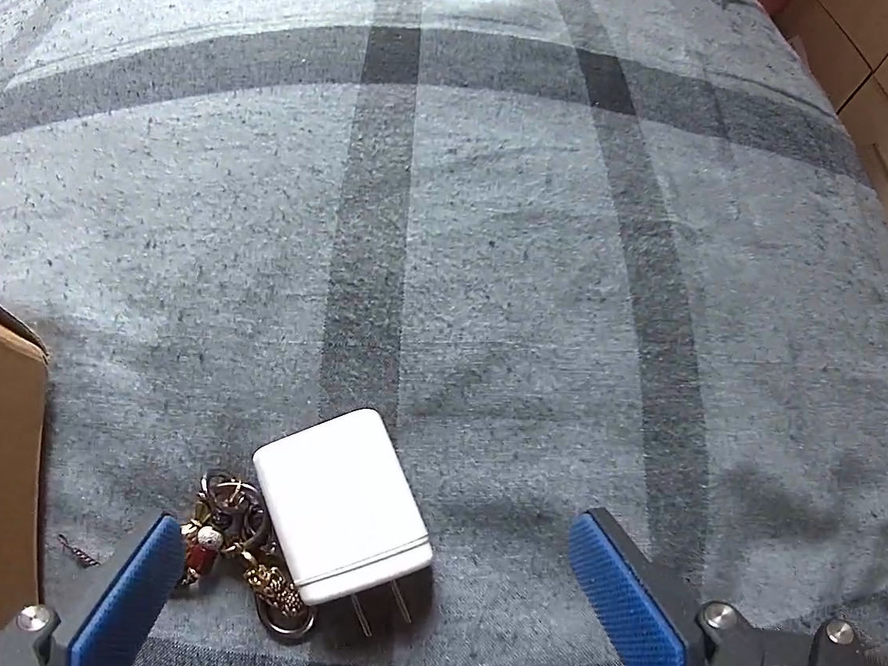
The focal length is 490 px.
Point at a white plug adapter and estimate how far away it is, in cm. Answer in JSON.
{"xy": [347, 520], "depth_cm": 13.3}
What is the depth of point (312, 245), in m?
0.18
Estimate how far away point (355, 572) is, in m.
0.13
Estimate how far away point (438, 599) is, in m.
0.14
